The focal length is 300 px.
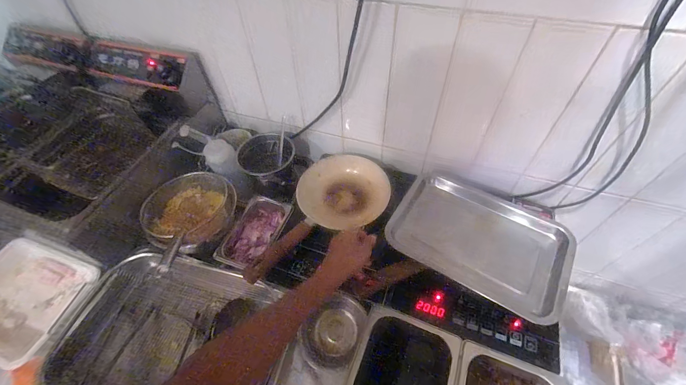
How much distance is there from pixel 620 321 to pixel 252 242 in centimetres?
96.9

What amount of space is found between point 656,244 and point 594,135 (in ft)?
1.323

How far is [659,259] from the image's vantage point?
74.0 cm

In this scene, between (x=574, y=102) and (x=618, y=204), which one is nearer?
(x=574, y=102)

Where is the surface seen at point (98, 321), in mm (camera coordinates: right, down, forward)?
(-470, 248, 584)

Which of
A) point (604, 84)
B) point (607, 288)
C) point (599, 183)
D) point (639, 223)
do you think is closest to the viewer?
point (604, 84)

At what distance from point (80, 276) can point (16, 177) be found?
290 millimetres

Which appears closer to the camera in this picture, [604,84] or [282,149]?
[604,84]

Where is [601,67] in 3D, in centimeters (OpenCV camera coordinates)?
(38.9, -18.9, 45.8)

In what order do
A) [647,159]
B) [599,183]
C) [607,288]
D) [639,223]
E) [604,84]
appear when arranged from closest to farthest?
1. [604,84]
2. [647,159]
3. [599,183]
4. [639,223]
5. [607,288]

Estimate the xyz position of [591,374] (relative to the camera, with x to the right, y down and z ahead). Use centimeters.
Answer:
(61.5, 45.2, 75.3)

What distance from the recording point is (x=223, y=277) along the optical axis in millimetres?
657

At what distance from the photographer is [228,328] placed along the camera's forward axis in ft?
1.749

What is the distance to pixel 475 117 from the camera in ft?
1.959

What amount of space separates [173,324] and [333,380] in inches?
13.55

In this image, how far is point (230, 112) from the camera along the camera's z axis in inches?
33.80

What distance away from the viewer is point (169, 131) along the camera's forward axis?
2.520ft

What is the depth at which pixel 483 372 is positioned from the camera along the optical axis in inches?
19.40

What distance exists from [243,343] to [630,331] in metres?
0.960

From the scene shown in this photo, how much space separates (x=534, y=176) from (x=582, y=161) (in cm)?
8.9

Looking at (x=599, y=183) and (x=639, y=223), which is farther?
(x=639, y=223)

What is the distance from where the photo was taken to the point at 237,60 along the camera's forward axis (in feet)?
2.633

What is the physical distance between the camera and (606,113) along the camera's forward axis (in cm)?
49.4
